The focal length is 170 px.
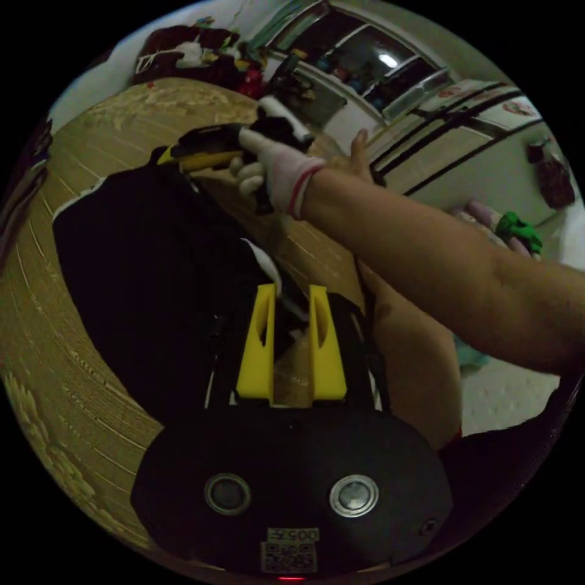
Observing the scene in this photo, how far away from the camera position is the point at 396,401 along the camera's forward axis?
0.211 m

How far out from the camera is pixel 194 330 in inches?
6.11

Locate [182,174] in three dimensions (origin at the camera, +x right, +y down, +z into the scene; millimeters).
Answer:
(-157, -172, 170)

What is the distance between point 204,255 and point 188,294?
5.0cm

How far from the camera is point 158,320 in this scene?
5.35 inches

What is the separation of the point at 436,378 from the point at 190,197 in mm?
435

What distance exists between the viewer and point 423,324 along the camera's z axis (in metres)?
0.249

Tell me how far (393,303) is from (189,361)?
33.9cm

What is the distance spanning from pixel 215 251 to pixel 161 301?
0.277 ft

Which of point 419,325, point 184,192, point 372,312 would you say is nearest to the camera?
point 184,192

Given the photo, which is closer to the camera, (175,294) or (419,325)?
(175,294)

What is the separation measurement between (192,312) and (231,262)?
74 mm

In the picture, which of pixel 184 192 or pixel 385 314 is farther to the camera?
pixel 385 314

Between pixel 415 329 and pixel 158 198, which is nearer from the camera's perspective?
pixel 158 198

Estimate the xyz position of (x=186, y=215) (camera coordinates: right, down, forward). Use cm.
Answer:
(-13.5, -10.3, 17.4)

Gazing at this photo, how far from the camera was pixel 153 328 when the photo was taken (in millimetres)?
131

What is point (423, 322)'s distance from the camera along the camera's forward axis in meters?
0.252

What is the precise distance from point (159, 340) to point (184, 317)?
35 millimetres

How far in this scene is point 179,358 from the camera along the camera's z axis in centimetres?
14.0

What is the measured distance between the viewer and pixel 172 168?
161mm

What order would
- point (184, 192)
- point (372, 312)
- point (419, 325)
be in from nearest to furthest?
point (184, 192) < point (419, 325) < point (372, 312)

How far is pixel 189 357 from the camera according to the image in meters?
0.145

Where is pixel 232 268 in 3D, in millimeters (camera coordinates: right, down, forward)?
(-75, -35, 195)
